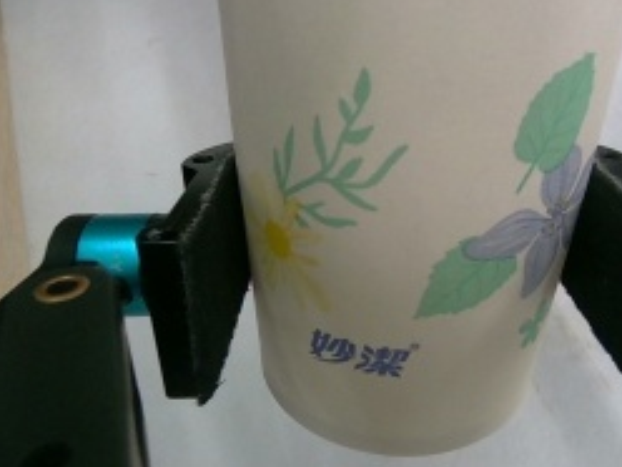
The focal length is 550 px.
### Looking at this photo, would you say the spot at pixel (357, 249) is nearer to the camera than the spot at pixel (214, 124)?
Yep.

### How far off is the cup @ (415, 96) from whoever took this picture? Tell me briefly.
The camera is separated from the cup @ (415, 96) by 5.8 centimeters.

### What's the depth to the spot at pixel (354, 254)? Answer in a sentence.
Judging by eye, the spot at pixel (354, 254) is 6.9 centimeters from the camera.

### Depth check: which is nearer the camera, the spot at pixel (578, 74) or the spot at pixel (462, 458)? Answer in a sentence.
Of the spot at pixel (462, 458) and the spot at pixel (578, 74), the one nearer the lens is the spot at pixel (578, 74).

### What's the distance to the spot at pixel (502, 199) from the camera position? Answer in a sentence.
In camera coordinates, the spot at pixel (502, 199) has a depth of 6.4 centimeters.

